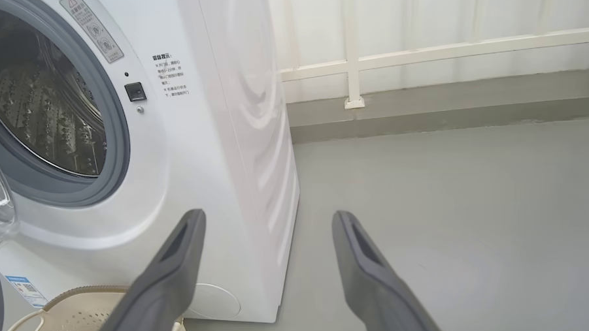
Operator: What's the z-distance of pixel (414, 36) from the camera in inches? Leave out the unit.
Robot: 47.4
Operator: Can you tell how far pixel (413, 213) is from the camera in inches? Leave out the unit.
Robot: 32.2
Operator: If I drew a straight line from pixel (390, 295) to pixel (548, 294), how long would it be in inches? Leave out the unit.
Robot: 27.2
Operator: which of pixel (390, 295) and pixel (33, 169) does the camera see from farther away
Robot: pixel (33, 169)
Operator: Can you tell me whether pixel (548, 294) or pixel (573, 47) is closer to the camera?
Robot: pixel (548, 294)
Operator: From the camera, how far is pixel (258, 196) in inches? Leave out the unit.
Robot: 20.4
